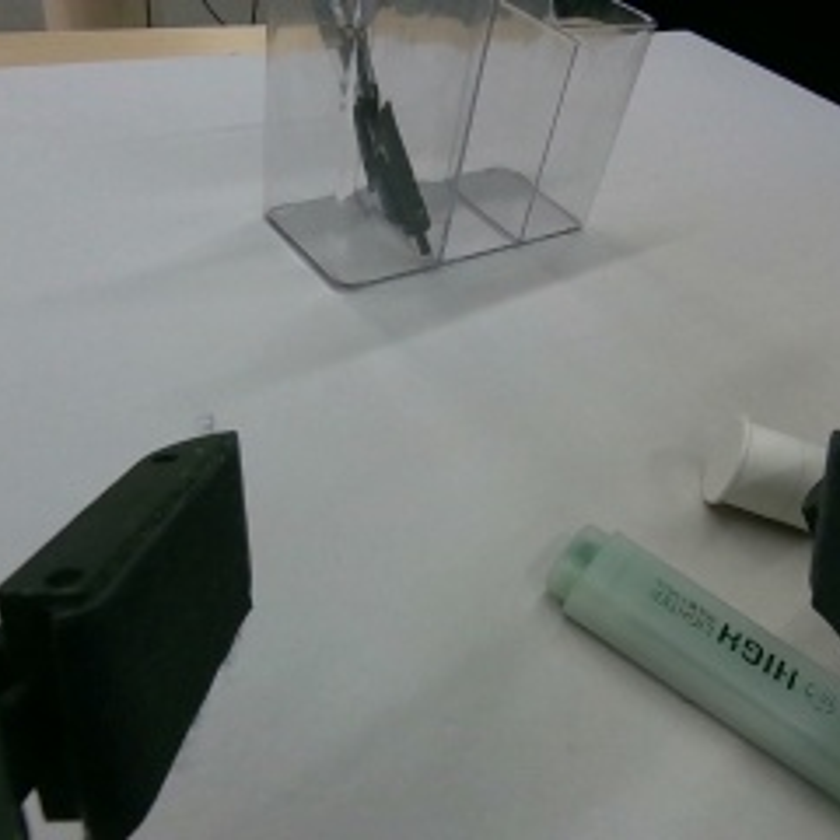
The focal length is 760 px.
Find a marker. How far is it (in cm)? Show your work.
Position in the image: (799, 712)
Endpoints: (734, 727), (788, 650)
Size in the image = √((788 - 734)² + (727 - 650)²) = 94 px
Real size ≈ 2.1 cm
Distance = focal length · real size / size in the image = 760 · 2.1 / 94 = 17.0 cm
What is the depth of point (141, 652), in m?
0.070
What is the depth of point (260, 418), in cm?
21.2
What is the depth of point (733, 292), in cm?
32.0
